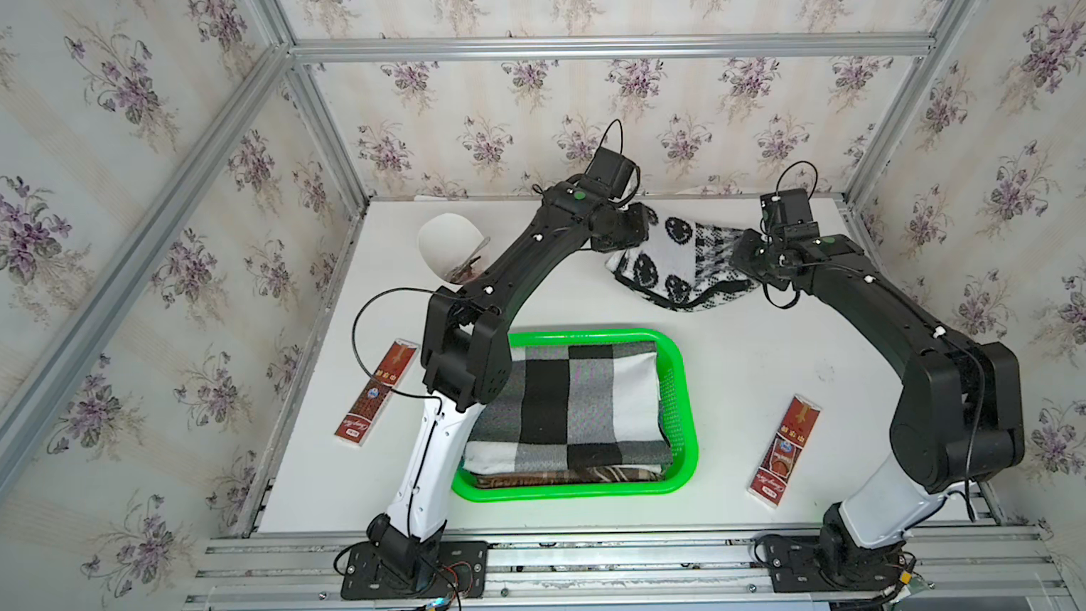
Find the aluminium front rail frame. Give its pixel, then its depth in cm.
(977, 585), 74.3 cm
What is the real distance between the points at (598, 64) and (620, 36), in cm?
7.2
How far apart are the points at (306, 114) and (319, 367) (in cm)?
50.1
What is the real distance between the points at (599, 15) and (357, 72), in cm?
48.1
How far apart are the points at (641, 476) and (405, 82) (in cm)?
85.2
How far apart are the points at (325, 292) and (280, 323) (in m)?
0.148
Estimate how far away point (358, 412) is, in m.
0.889
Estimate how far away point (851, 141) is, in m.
1.168
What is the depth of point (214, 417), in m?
0.796
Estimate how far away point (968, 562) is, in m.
0.766
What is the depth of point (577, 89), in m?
1.065
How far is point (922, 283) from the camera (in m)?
1.051
